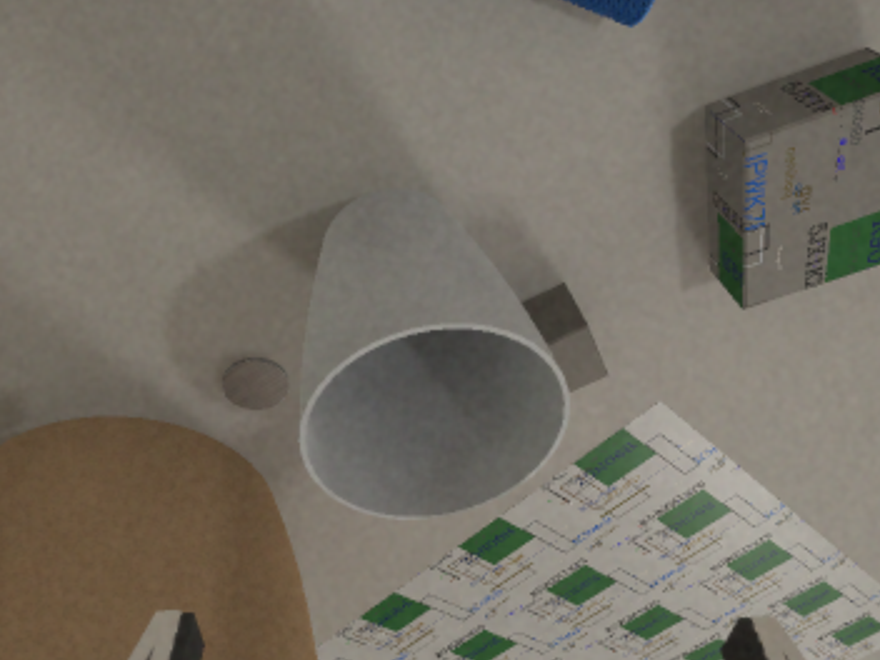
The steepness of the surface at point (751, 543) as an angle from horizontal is 0 degrees.
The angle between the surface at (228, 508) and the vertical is 10 degrees.
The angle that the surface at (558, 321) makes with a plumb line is 1 degree.
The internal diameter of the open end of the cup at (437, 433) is 2.2 in.
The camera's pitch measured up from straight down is 39 degrees.
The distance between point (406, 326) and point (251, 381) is 4.2 in.
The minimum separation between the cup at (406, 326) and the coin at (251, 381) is 1.2 in.
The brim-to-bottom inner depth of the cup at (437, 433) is 2.6 in.
